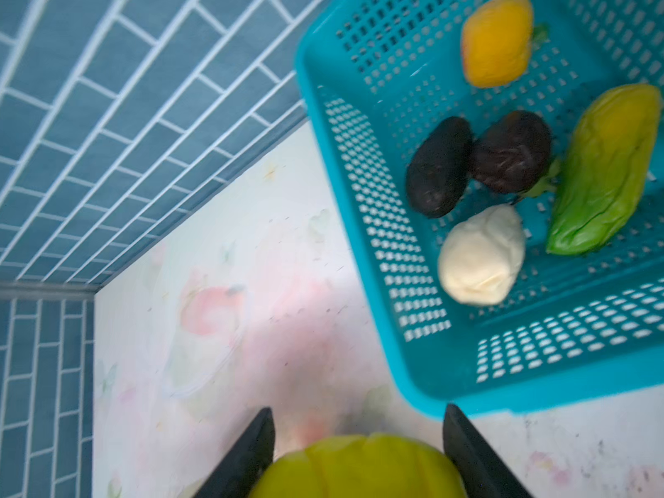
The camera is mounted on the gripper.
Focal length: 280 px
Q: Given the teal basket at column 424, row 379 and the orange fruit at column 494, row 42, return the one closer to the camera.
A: teal basket
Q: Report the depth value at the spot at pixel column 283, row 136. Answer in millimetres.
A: 466
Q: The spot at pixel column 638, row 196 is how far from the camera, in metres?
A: 0.178
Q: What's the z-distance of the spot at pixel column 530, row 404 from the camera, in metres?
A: 0.144
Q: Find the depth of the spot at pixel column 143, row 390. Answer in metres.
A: 0.596
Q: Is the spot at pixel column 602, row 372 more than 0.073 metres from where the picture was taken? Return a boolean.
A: true
